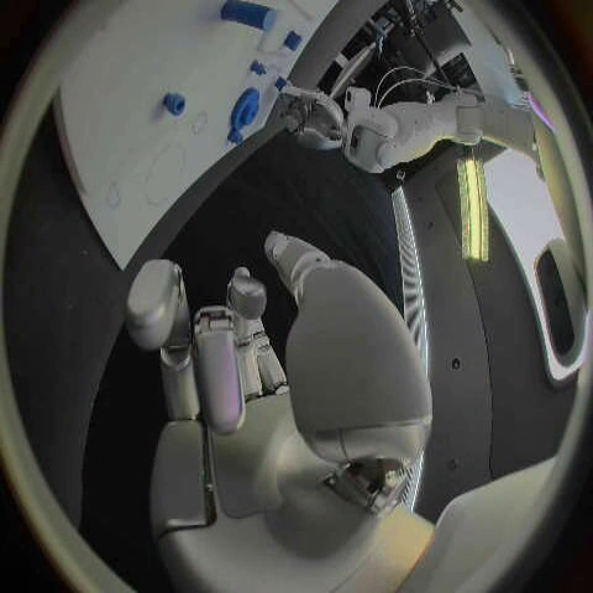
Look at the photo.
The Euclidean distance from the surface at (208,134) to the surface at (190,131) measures 0.043 m.
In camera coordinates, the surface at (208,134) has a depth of 0.166 m.
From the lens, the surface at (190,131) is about 0.132 m away.
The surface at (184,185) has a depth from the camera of 0.193 m.
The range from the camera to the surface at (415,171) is 2.143 m.
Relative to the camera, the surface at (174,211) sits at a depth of 0.219 m.
